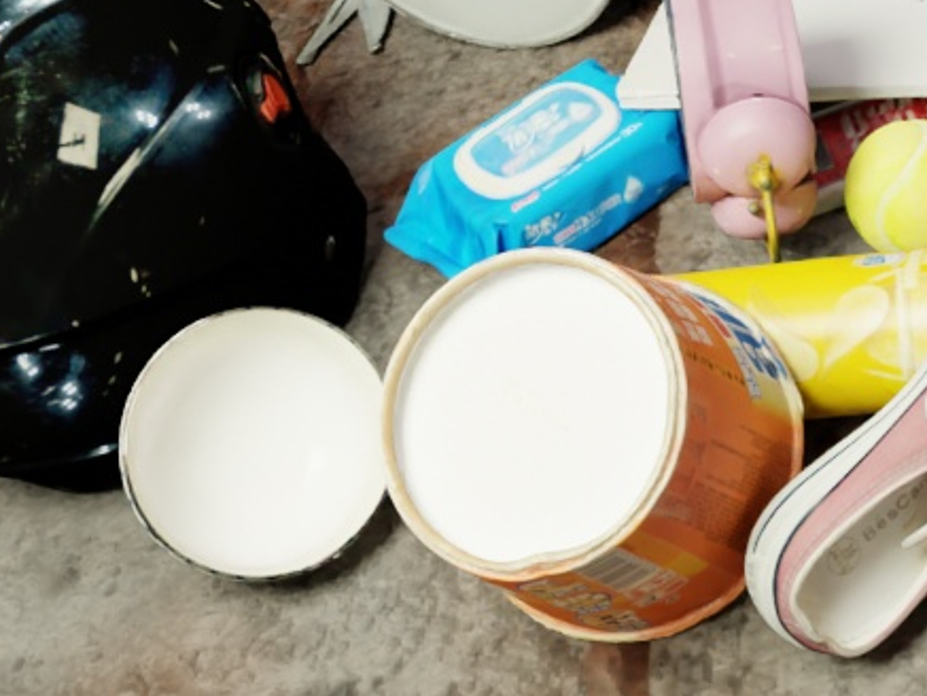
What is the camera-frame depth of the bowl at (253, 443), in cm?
85.4
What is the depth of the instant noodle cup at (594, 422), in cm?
74.7
